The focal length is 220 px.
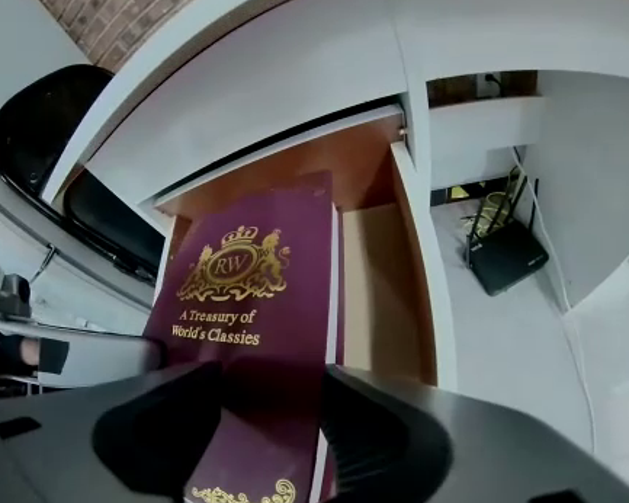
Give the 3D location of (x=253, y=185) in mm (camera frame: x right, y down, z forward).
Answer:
(-63, -70, 219)

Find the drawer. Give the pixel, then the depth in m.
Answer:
(384, 281), 0.236 m

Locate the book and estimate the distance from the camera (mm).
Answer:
(246, 308), 112 mm

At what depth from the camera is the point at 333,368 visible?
8.9 centimetres

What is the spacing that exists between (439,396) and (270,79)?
0.179 metres

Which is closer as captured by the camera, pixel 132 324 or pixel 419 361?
pixel 419 361

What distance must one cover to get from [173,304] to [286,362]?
0.287 feet

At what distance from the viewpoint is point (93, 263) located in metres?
0.324

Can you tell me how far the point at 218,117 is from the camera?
0.138 meters

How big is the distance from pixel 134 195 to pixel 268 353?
237mm

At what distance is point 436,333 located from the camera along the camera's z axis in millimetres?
121

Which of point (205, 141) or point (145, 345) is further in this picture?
point (205, 141)

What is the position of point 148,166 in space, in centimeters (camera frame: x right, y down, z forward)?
(-15.6, -8.5, 16.7)

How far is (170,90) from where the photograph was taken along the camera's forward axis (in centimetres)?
11.5

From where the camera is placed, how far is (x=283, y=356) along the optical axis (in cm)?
9.8

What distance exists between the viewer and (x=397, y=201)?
245 millimetres

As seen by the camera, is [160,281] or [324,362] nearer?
[324,362]

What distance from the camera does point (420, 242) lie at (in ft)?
0.465

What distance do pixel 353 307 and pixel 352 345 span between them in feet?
0.133
